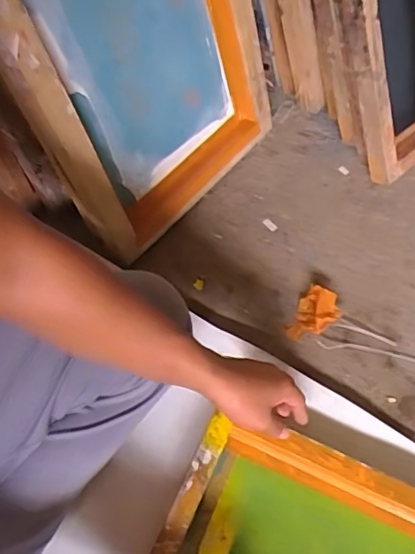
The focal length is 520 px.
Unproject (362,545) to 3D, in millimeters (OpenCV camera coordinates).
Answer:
(183, 316, 618)

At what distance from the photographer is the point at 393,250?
2.693ft

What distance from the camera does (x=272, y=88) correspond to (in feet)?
3.094

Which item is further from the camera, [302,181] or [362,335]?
[302,181]

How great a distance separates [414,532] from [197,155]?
2.025ft

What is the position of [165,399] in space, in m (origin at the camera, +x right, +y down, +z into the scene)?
(-0.051, 0.154, 0.669)

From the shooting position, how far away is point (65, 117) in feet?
2.017

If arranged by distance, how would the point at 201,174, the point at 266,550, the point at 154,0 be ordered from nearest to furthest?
the point at 266,550, the point at 154,0, the point at 201,174

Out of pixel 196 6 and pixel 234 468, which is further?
pixel 196 6

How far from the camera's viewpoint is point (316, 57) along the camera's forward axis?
0.862 m

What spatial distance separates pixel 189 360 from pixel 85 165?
29.3cm

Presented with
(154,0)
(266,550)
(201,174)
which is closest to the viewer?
(266,550)

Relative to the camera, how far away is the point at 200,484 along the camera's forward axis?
62.1 centimetres

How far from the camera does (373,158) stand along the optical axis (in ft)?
2.826

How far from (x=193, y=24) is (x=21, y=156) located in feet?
1.010

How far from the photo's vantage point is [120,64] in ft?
2.252

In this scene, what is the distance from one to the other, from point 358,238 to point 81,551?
1.911 feet

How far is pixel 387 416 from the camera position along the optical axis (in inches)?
27.64

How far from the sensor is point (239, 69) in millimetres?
829

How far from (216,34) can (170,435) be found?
22.81 inches

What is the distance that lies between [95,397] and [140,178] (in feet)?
1.111

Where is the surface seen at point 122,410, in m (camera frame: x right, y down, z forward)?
(-0.093, 0.147, 0.592)

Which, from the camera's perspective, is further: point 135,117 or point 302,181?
point 302,181
